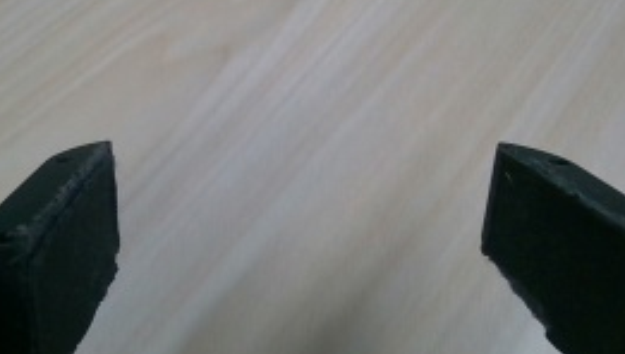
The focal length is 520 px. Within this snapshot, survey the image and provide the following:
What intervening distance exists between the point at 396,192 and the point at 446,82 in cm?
4.5

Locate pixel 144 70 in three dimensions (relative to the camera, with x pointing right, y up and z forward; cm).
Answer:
(-5.7, 3.6, 17.0)

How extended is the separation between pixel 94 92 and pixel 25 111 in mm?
23

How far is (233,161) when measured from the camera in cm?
15.6

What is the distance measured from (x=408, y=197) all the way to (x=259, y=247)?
0.045 meters

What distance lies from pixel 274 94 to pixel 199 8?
0.048 metres

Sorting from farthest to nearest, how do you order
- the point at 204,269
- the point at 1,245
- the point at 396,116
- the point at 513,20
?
the point at 513,20 → the point at 396,116 → the point at 204,269 → the point at 1,245

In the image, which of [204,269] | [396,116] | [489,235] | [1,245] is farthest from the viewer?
[396,116]

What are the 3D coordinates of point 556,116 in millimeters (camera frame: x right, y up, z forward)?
(76, 20, 172)

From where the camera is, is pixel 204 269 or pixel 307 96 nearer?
pixel 204 269

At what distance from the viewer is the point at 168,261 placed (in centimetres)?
14.1

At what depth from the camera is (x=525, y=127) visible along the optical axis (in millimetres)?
169

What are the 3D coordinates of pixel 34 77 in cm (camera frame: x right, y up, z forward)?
(-9.4, 3.4, 16.5)

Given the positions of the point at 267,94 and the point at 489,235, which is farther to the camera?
the point at 267,94

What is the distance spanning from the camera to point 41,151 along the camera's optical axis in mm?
153

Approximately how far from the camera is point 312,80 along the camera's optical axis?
0.172 metres

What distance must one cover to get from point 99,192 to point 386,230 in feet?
0.285

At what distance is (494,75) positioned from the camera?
17.8 cm

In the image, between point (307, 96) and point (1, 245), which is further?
point (307, 96)

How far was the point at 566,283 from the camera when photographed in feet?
0.275

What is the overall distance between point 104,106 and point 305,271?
0.083m

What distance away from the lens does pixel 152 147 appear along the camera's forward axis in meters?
0.156

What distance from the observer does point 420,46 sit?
0.182 meters
